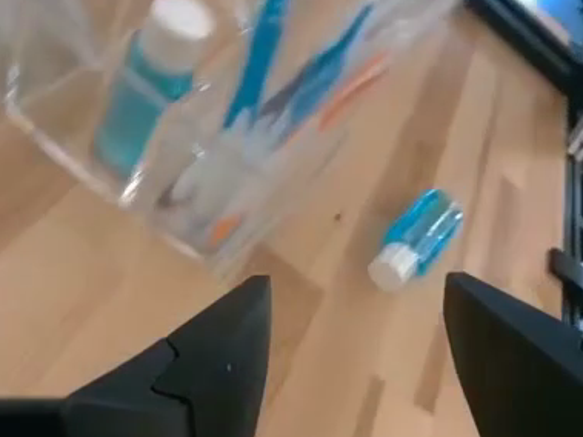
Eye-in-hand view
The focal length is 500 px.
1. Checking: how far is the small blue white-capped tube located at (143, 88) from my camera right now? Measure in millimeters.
206 mm.
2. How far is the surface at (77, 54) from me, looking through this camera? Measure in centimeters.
27.0 cm.
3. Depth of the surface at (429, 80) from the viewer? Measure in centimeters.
44.5 cm.
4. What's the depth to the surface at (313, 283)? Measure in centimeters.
27.8 cm.
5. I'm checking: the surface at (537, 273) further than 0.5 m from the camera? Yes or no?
No.
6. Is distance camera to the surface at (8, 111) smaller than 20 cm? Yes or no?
No.
